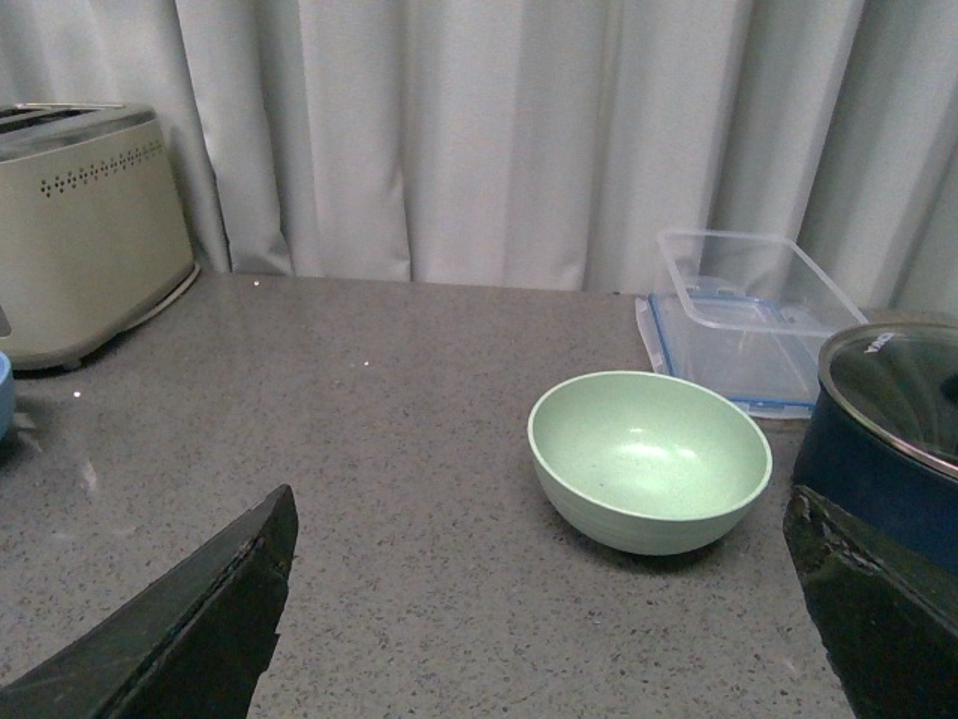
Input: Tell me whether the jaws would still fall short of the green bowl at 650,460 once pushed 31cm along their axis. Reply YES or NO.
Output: NO
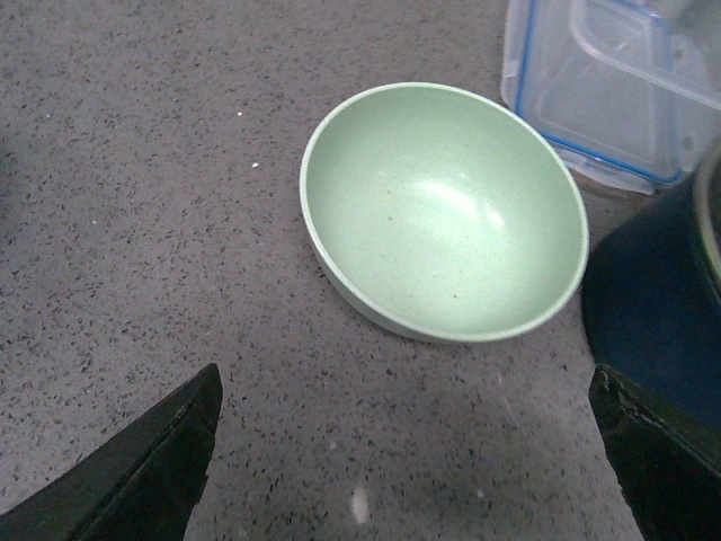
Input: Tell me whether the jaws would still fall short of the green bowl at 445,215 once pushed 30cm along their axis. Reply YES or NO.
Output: NO
